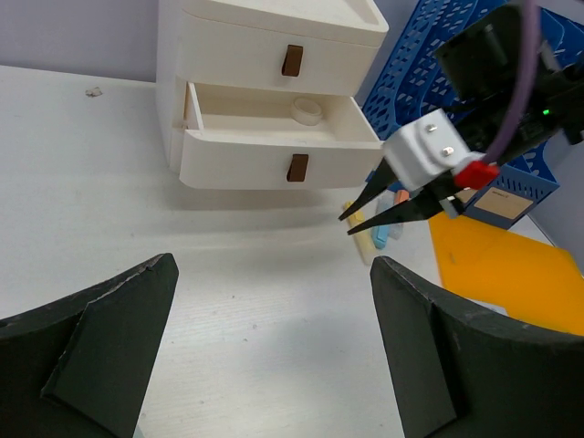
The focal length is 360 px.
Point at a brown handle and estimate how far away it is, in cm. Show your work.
Location: (293, 61)
Opposite edges: (290, 75), (295, 46)
Size in pixels = sqrt((295 - 290)^2 + (75 - 46)^2) = 29 px
Real size: about 3.5 cm
Distance = focal length * real size / size in pixels = 360 * 3.5 / 29 = 43.4 cm
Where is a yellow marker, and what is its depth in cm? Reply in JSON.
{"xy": [366, 246], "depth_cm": 54.7}
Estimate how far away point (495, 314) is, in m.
0.085
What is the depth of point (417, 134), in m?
0.240
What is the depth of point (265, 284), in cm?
46.1
